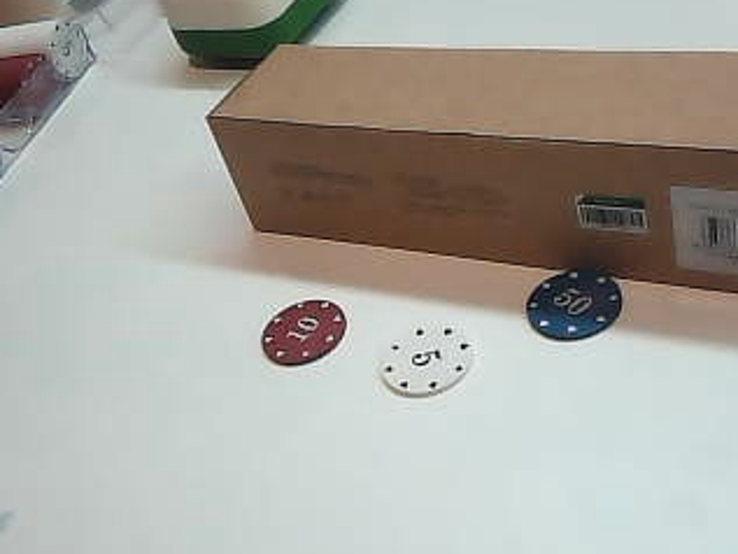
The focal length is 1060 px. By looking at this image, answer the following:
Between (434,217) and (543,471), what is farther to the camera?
(434,217)

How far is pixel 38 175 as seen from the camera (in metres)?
0.638

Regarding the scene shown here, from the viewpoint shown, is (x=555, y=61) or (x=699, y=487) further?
(x=555, y=61)

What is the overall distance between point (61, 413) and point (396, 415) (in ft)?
0.519

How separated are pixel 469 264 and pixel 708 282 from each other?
10.4 cm

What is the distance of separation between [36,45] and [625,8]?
0.369 m

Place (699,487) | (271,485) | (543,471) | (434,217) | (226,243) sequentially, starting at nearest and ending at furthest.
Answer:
(699,487), (543,471), (271,485), (434,217), (226,243)

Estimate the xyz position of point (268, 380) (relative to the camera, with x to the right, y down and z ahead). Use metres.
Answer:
(-0.042, 0.044, 0.447)

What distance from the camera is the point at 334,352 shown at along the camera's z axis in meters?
0.449

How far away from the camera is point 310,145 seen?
471 millimetres

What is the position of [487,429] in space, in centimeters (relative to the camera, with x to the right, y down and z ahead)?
(4.4, 5.7, 39.3)

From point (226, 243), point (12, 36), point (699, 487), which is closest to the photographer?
point (699, 487)

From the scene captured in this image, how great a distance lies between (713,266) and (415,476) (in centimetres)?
14.0

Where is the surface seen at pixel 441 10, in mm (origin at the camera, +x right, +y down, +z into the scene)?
(44, -162, 649)

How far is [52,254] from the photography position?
56.9cm

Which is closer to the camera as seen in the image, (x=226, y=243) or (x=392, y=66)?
(x=392, y=66)

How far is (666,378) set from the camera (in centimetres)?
38.7

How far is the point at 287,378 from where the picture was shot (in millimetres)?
445

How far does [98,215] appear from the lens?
1.925 ft

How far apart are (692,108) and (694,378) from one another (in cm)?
10.0

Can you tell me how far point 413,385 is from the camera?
1.372 ft

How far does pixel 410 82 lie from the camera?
18.33 inches

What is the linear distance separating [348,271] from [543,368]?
117 mm
